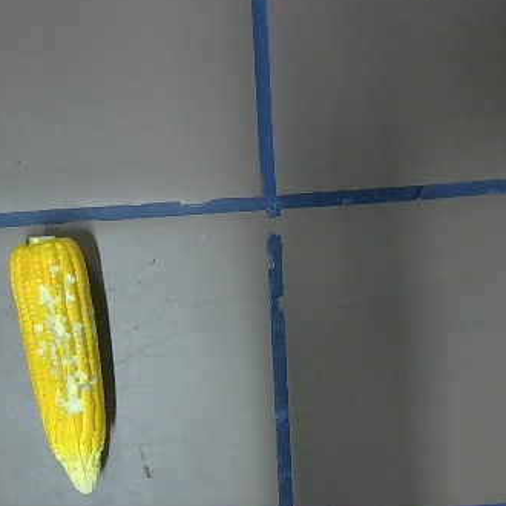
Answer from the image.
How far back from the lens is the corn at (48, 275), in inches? Somewhere near 18.1 inches.
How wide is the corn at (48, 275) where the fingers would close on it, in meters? About 0.046 meters.
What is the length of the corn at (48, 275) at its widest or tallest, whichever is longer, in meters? 0.182 meters or so.
